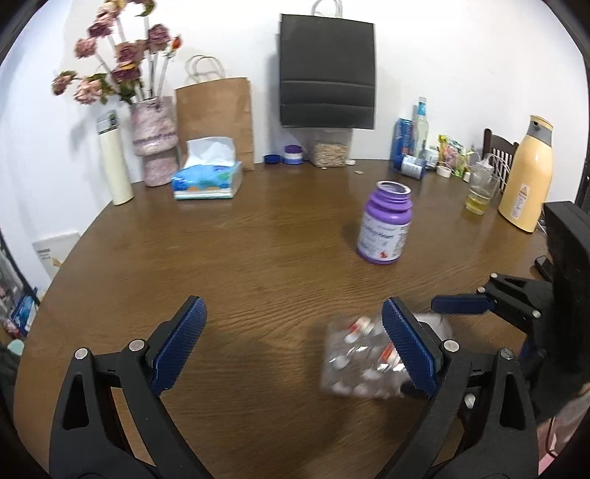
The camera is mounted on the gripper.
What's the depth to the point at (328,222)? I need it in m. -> Estimated at 0.379 metres.
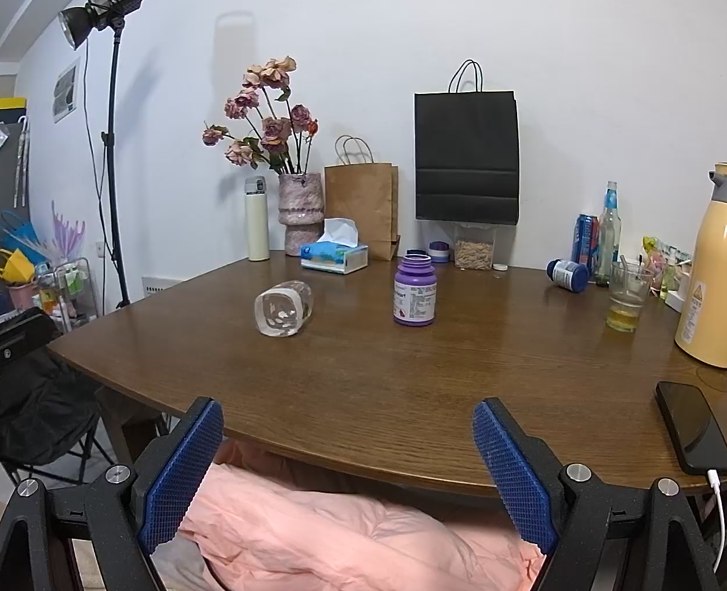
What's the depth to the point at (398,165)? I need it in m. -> Estimated at 0.960 metres.
